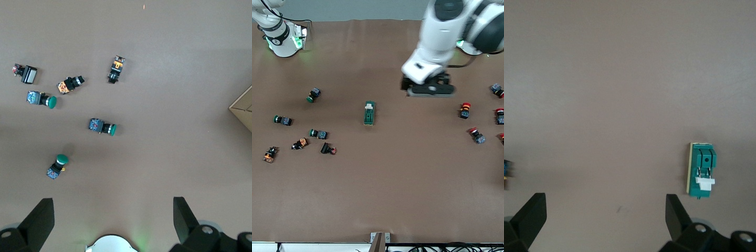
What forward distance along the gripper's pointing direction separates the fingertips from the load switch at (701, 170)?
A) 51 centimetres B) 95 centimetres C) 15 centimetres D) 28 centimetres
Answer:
D
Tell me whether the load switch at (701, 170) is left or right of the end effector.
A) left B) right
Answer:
B
